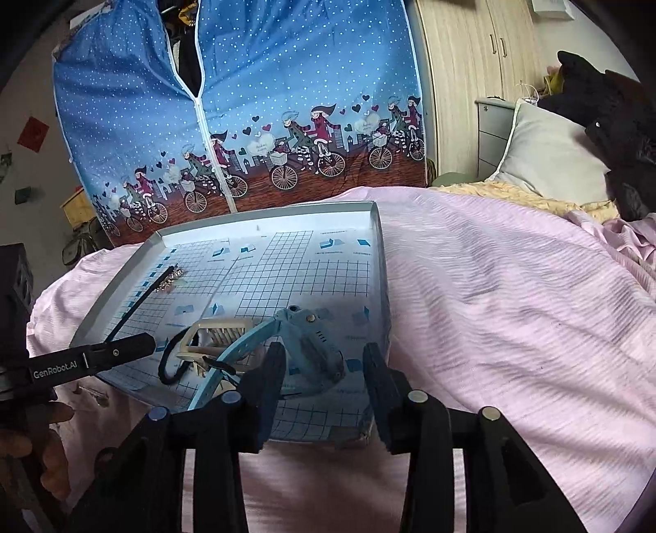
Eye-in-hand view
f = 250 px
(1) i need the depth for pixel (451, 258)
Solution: It's about 227 millimeters away.
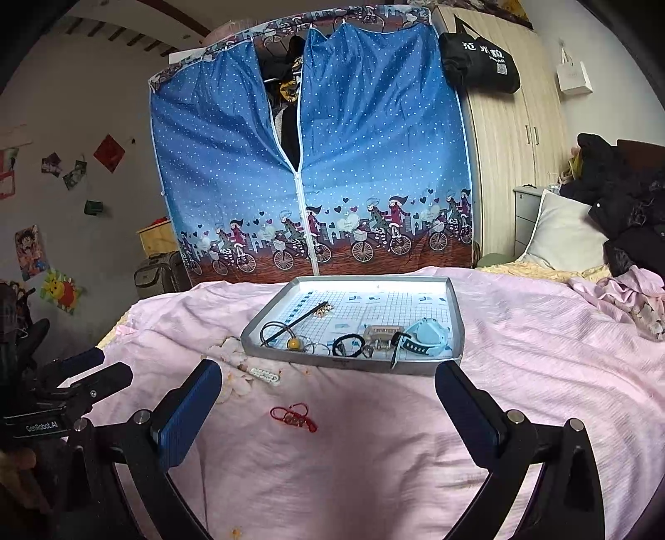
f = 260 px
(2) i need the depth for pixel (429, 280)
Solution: It's about 505 millimeters away.
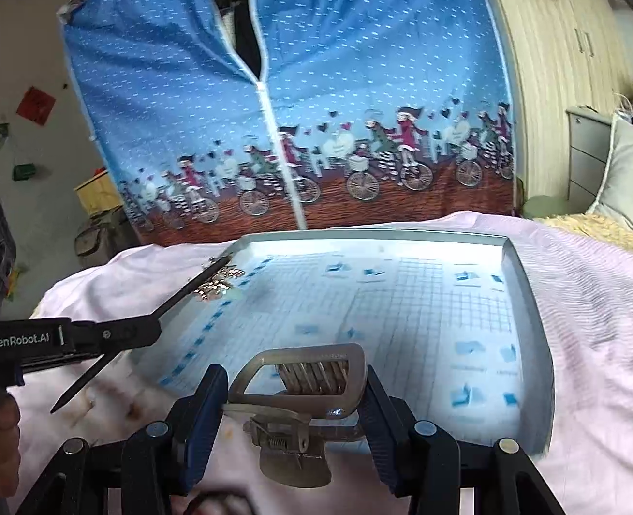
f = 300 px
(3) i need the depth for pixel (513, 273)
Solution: It's about 254 millimeters away.
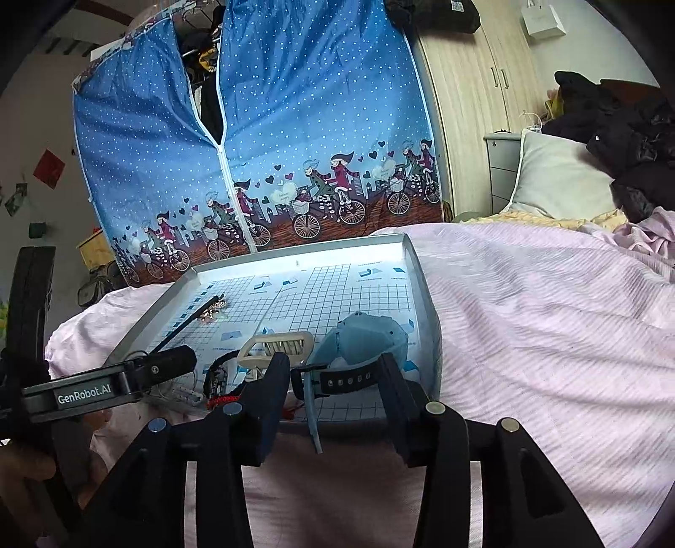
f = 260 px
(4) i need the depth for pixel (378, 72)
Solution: It's about 644 millimeters away.
